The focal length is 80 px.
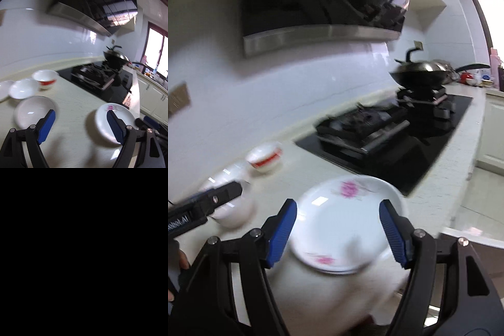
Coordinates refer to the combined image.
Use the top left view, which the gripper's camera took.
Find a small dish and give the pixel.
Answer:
(0, 90)

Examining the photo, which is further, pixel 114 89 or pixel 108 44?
pixel 108 44

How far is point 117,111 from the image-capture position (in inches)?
9.64

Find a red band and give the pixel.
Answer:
(48, 82)

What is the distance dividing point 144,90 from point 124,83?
44.77 inches

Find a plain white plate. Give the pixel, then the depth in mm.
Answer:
(30,111), 170 mm

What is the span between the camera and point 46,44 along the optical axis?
1.304 ft

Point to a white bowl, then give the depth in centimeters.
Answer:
[23,88], 22.6 centimeters

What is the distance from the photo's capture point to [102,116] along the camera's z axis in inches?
8.26

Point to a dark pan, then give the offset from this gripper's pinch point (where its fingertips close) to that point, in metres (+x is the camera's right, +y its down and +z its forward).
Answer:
[115,58], offset (0.299, -0.281, 0.539)

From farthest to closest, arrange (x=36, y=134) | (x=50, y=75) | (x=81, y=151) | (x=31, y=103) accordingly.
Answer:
1. (x=50, y=75)
2. (x=31, y=103)
3. (x=81, y=151)
4. (x=36, y=134)

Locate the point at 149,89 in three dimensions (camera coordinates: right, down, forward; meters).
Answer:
(1.258, 0.072, 1.160)

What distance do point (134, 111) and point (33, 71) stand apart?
1.841 ft

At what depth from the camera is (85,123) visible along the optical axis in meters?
0.211

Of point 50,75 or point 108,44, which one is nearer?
point 50,75

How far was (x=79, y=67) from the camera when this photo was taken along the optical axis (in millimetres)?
439

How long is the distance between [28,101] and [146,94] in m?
1.745

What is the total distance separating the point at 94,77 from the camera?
0.371 metres

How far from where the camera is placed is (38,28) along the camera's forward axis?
0.297 meters

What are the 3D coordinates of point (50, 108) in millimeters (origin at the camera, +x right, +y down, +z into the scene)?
(-88, 62, 186)

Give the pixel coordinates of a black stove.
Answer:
[95,80]

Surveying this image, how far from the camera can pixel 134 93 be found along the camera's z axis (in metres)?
0.433
